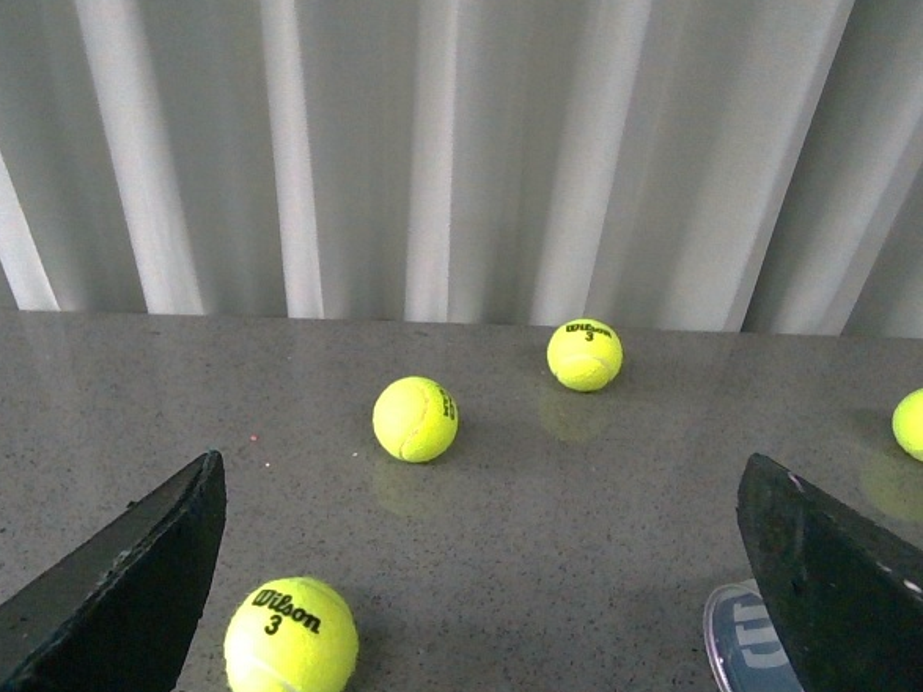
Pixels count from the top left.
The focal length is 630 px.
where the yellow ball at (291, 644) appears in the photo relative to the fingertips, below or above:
below
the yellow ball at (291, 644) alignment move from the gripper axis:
2.8 inches left and 8.1 inches down
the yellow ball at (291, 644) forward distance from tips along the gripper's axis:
4.4 inches
